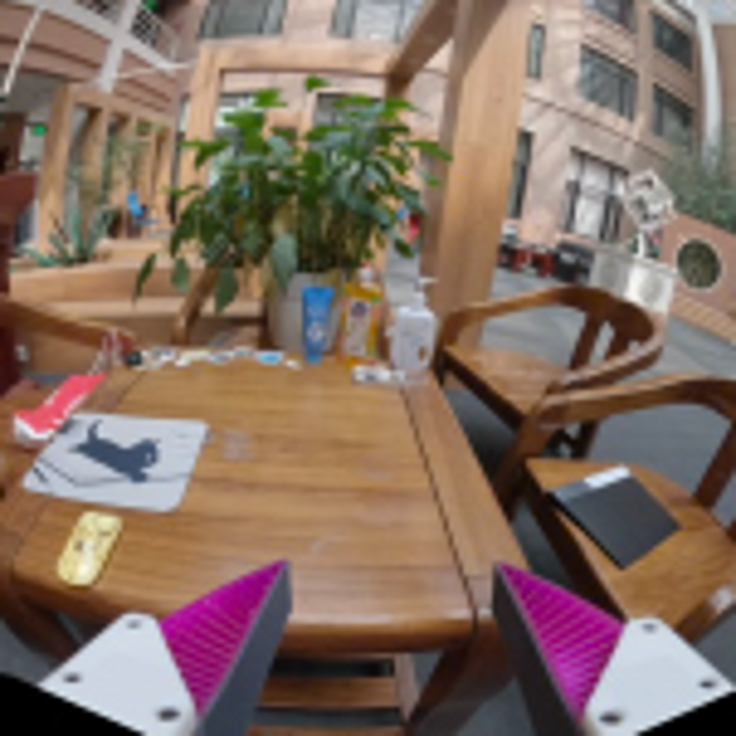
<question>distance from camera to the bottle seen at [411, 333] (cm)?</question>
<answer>88.6cm</answer>
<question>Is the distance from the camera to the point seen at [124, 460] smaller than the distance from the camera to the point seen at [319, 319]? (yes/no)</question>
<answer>yes</answer>
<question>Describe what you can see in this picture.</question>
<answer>A wooden table holds a grey mat with a dark animal design, a yellow object, a red and white item and a few bottles, with wooden chairs, a leafy plant and a building courtyard around it.</answer>
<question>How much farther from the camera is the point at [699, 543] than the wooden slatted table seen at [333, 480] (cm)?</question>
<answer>14.2cm</answer>
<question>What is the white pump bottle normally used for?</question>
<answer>It is normally used for dispensing a liquid such as soap, lotion or sanitizer by pressing the pump.</answer>
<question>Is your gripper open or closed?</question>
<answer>The gripper is open, with its two fingers apart.</answer>
